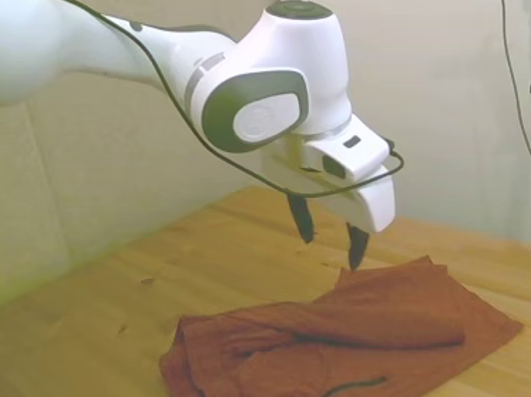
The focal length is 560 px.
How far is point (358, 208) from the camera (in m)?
0.636
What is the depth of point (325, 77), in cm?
57.4
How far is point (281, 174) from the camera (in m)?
0.721
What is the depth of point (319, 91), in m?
0.578
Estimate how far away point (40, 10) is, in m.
0.422
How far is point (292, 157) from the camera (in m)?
0.633
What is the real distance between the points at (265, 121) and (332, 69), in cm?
9.1
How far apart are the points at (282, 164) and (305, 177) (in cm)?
4.1
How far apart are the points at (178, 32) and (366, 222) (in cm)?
29.9
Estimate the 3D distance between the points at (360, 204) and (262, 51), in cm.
20.7
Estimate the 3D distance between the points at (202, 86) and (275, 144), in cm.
17.9
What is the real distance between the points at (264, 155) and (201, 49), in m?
0.195
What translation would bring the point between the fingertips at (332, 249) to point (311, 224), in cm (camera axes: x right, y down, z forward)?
-2.9, -3.3, 1.2
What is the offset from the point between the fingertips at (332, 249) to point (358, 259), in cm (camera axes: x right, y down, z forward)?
3.3, 0.4, -3.9
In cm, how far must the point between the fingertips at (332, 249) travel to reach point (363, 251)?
5.6
